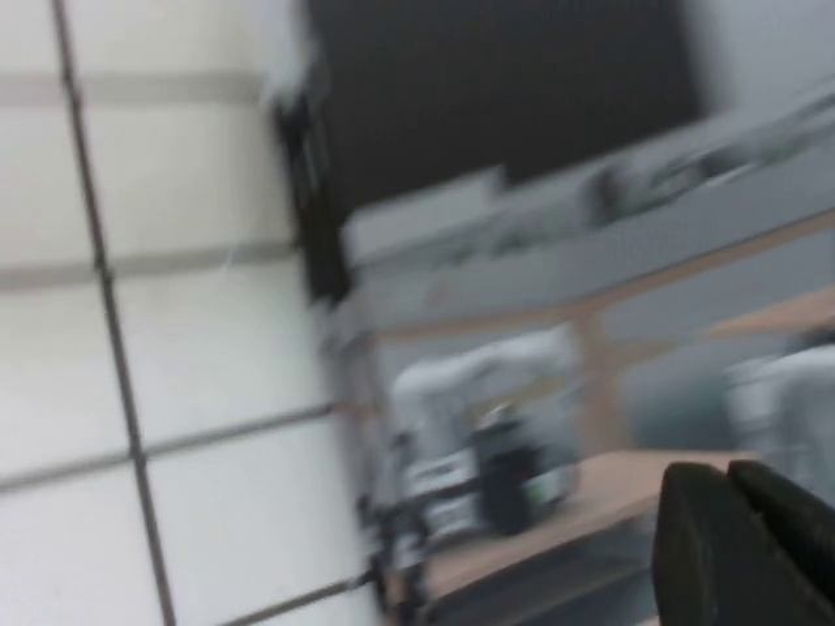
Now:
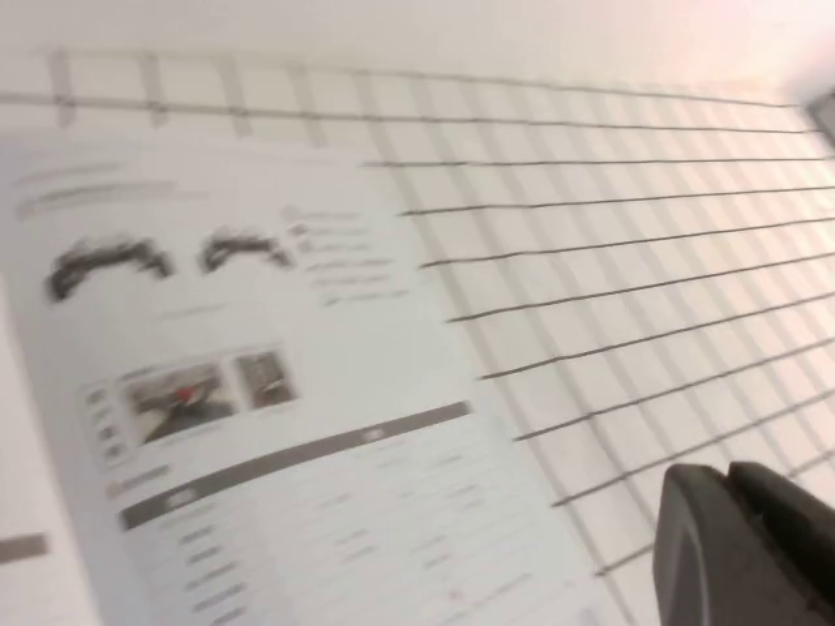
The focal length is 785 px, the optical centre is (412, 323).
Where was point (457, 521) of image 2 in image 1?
hidden
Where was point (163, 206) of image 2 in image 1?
out of view
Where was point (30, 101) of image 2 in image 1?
out of view
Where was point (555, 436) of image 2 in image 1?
out of view
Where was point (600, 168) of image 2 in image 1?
out of view
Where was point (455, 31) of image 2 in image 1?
out of view
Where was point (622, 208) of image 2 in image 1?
out of view
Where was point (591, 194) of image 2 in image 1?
out of view
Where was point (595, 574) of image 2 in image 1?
out of view
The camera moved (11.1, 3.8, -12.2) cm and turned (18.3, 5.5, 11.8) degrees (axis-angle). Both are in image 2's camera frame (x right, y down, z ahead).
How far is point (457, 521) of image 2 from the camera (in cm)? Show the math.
Match in image 1: hidden, so can't triangulate
Depth by eye ~ 38.9 cm
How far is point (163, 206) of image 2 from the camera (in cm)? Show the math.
Match in image 1: out of view, so can't triangulate
Depth by eye ~ 43.8 cm
